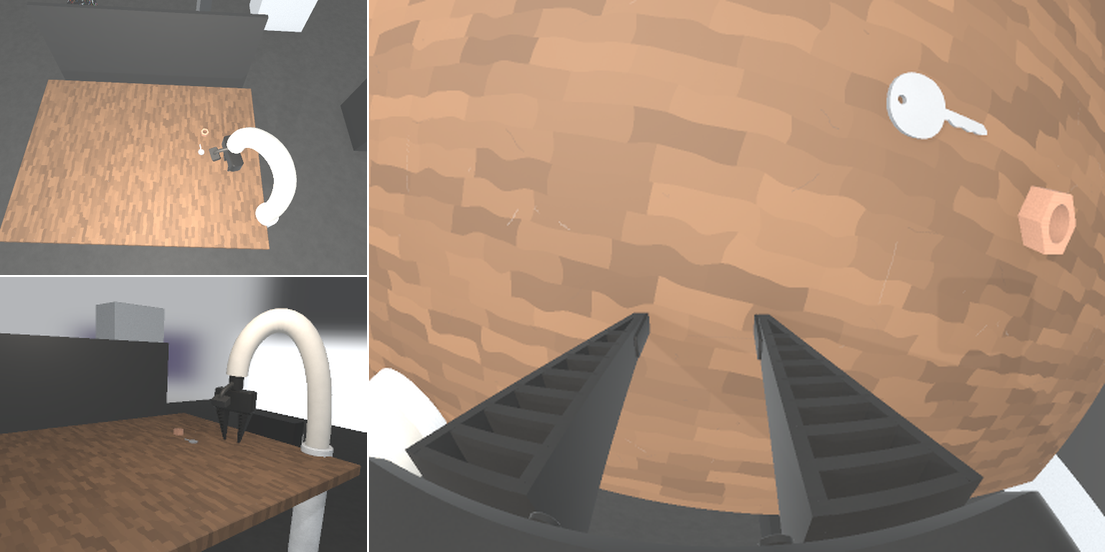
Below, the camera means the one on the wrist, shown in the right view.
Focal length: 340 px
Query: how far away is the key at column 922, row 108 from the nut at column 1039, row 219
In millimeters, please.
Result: 81
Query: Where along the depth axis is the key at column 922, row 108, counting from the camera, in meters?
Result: 0.110
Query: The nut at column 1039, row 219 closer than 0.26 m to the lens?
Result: Yes
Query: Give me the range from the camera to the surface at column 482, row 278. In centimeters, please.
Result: 13.0
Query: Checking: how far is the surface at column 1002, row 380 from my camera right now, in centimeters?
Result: 16.9
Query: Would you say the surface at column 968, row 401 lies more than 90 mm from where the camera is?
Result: Yes
